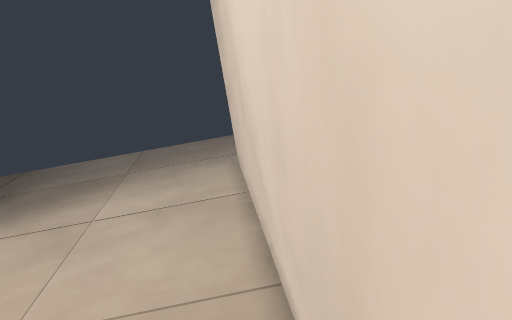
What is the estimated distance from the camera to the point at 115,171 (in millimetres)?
1521

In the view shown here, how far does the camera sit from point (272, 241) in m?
0.626

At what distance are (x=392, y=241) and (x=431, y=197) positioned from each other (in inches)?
1.45

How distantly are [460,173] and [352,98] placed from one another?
0.220 feet

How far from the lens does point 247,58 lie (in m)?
0.502

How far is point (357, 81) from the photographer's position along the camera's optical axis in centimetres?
14.8

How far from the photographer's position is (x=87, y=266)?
76.4 cm

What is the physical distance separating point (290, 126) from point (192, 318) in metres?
0.345

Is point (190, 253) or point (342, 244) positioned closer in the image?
point (342, 244)

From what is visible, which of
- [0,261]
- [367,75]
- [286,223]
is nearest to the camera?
[367,75]

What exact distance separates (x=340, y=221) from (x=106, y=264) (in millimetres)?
637

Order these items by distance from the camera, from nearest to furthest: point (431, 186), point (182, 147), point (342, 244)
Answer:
point (431, 186), point (342, 244), point (182, 147)

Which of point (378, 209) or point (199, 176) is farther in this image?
point (199, 176)

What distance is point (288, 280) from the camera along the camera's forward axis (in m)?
0.501

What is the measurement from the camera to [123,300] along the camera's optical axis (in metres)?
0.626

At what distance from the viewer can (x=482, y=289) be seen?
0.094m

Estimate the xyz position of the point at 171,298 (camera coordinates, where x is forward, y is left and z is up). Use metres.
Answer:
(0.609, 0.111, -0.182)

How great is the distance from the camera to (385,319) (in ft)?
0.542

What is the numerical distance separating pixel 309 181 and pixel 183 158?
4.302ft

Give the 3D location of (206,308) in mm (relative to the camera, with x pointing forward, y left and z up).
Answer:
(569, 61, -183)

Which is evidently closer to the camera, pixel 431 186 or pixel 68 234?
pixel 431 186

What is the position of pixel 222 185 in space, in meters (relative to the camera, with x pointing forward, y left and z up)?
(1.126, 0.082, -0.062)

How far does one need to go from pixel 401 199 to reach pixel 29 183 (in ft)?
5.404
